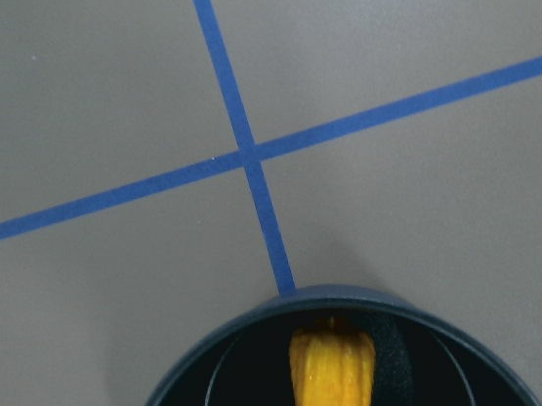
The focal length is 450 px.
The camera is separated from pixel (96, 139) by 0.274 m.
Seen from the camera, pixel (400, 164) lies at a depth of 0.252 m.
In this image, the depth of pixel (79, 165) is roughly 0.275 m.
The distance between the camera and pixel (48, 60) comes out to 0.280 m.
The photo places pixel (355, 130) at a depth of 0.256 m.
